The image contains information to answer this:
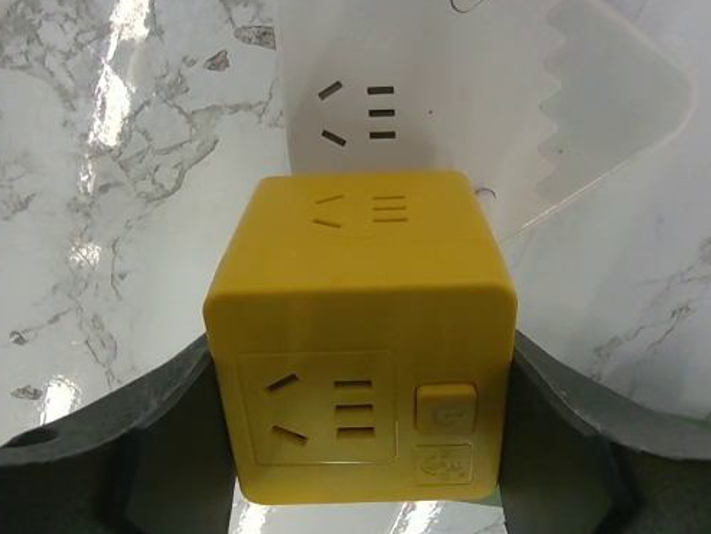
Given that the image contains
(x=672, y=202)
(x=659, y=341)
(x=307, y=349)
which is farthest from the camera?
(x=659, y=341)

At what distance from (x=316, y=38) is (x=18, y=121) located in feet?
0.33

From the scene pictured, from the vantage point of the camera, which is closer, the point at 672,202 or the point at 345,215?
the point at 345,215

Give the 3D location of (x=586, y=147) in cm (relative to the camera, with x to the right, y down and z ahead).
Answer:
(8.3, -4.3, 20.0)

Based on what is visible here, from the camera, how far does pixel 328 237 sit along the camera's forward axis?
124 mm

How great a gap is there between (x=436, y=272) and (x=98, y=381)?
17.2 cm

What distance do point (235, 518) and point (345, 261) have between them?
20.0 centimetres

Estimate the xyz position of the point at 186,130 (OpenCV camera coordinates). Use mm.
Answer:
(-56, -46, 189)

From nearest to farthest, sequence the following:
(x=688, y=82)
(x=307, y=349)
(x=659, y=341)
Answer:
(x=307, y=349) < (x=688, y=82) < (x=659, y=341)

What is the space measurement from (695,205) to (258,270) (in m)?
0.19

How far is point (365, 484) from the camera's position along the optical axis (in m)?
0.13

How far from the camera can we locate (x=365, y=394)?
11.5cm

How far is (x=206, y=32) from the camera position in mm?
177

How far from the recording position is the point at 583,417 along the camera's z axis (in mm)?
82

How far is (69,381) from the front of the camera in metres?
0.23

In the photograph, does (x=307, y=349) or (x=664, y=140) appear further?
(x=664, y=140)

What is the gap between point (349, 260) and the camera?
0.11 metres

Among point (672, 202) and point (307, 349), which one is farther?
point (672, 202)

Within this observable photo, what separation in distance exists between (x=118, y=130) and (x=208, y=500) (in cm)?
12.9

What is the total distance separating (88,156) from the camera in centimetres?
18.9

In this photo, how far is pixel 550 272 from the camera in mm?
227

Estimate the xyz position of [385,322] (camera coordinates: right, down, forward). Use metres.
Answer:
(0.006, 0.010, 0.108)

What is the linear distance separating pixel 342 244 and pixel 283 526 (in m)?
0.20
